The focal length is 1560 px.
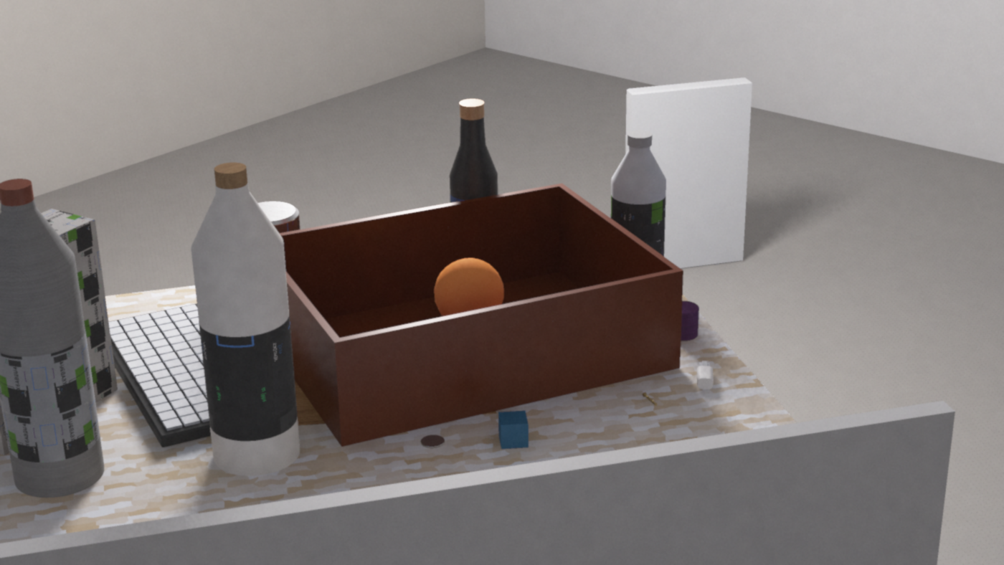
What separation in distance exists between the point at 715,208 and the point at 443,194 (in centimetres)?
95.0

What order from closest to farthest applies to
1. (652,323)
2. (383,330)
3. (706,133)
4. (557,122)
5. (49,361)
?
(49,361) → (383,330) → (652,323) → (706,133) → (557,122)

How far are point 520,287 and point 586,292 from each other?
0.975 ft

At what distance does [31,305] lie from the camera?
1.44 m

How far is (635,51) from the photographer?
5728mm

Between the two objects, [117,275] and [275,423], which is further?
[117,275]

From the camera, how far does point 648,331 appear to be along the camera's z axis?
5.627 ft

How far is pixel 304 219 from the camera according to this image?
458.0 centimetres

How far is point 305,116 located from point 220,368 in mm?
4015

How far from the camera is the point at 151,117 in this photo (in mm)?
5043

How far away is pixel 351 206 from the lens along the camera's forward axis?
4663mm

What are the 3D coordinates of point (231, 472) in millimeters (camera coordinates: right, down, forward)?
(-271, 191, 1563)

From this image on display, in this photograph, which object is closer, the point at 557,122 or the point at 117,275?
the point at 117,275

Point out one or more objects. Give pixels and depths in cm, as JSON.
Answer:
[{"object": "coin", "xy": [432, 441], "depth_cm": 161.2}]

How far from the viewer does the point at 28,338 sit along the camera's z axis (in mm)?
1456

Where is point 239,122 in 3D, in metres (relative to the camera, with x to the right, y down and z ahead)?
(-0.898, -0.548, 5.332)

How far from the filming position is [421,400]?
1.63 meters

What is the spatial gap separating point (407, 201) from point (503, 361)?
3073mm
